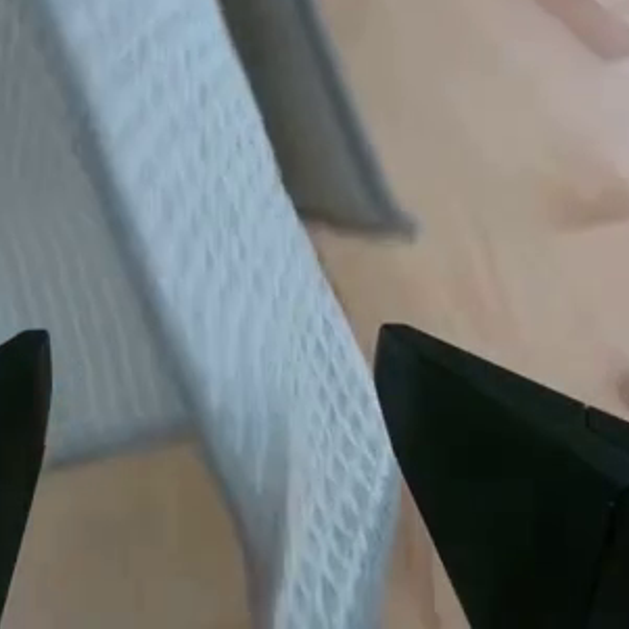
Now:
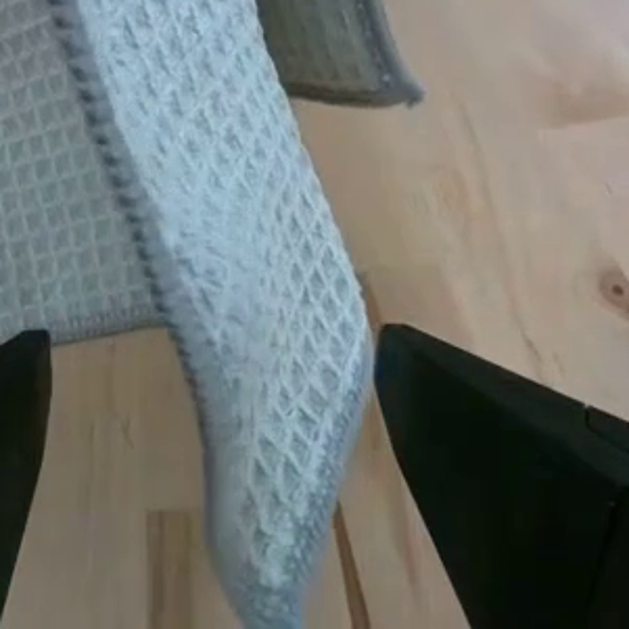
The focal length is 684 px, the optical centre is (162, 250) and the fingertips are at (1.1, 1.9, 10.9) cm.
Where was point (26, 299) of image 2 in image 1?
[63, 416]
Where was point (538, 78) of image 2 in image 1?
[544, 182]
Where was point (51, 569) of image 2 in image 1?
out of view
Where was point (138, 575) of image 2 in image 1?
out of view
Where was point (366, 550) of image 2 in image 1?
out of view
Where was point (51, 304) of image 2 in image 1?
[88, 420]
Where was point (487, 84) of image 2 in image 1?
[496, 190]
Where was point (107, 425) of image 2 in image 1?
[145, 544]
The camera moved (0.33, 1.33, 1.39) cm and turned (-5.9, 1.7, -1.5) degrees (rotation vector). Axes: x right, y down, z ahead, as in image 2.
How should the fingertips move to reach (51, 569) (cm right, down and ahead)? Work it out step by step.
In image 1: out of view, so can't triangulate
Estimated depth ≈ 16.1 cm
Right of the camera = (x − centre x) × depth / focal length = (51 − 162) × 16.1 / 684 = -2.6 cm
Down from the camera = (y − centre y) × depth / focal length = (569 − 250) × 16.1 / 684 = 7.5 cm
Offset = (right, down, depth) − fingertips = (-2.6, 7.5, 16.1) − (1.1, 1.9, 10.9) = (-3.7, 5.6, 5.2) cm
Is that point where the fingertips would close? no
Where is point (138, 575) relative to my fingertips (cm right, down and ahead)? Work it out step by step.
In image 1: out of view, so can't triangulate
Estimated depth ≈ 15.5 cm
Right of the camera = (x − centre x) × depth / focal length = (138 − 162) × 15.5 / 684 = -0.5 cm
Down from the camera = (y − centre y) × depth / focal length = (575 − 250) × 15.5 / 684 = 7.4 cm
Offset = (right, down, depth) − fingertips = (-0.5, 7.4, 15.5) − (1.1, 1.9, 10.9) = (-1.6, 5.5, 4.6) cm
Is that point where the fingertips would close? no
